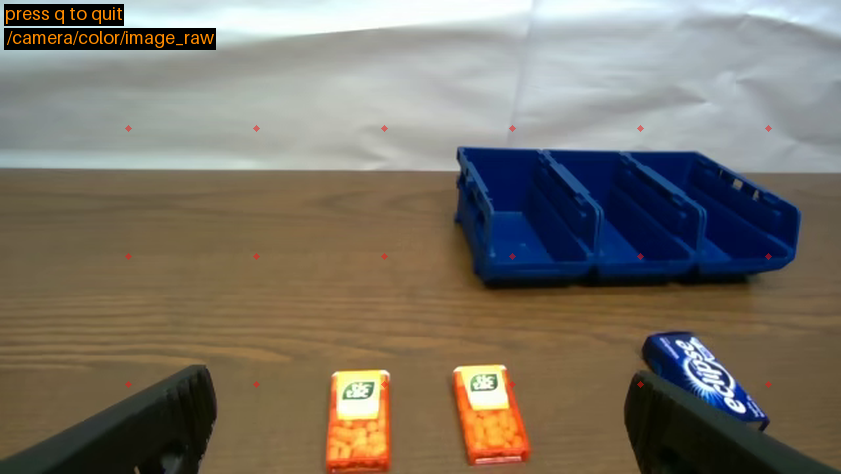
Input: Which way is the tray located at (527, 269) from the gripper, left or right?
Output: Right.
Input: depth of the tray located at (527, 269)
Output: About 0.376m.
